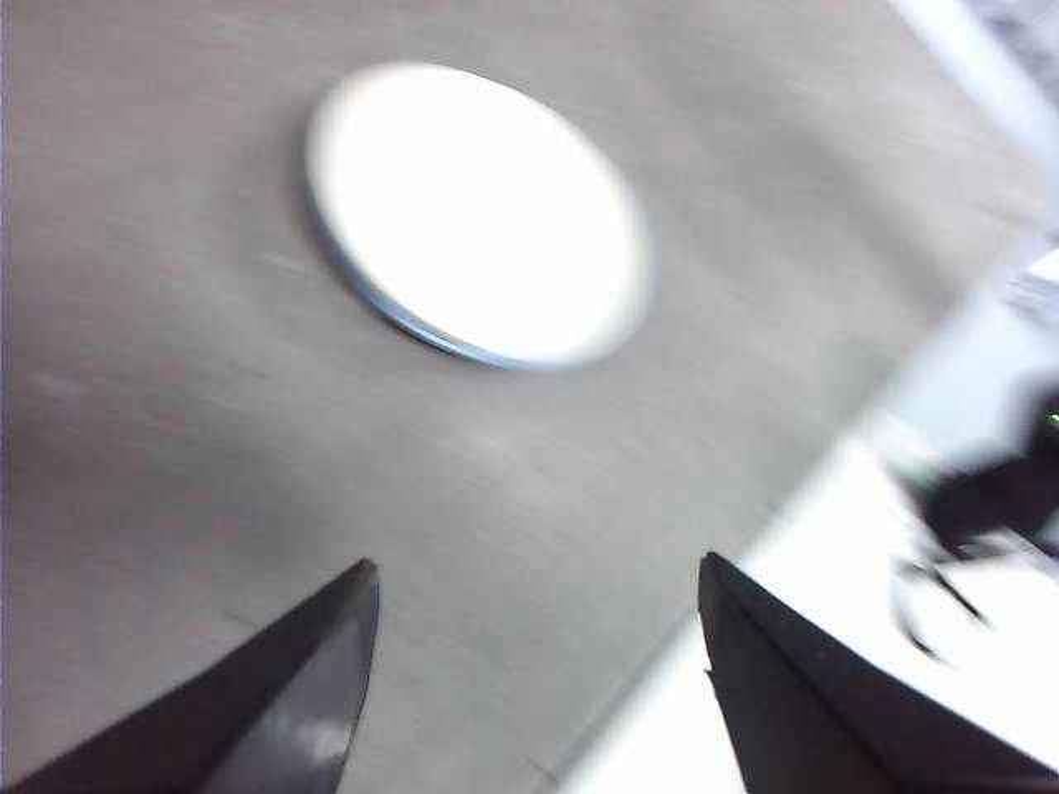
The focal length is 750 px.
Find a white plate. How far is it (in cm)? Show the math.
Position in the image: (477, 215)
Edges: (309, 135), (645, 303)
Apparent span = sqrt((645 - 309)**2 + (303 - 135)**2) = 376 px
Real span ~ 23.7 cm
Depth = focal length * real span / apparent span = 750 * 23.7 / 376 = 47.3 cm
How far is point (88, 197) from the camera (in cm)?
37.9
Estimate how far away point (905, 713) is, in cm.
7.6
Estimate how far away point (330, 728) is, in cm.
10.0
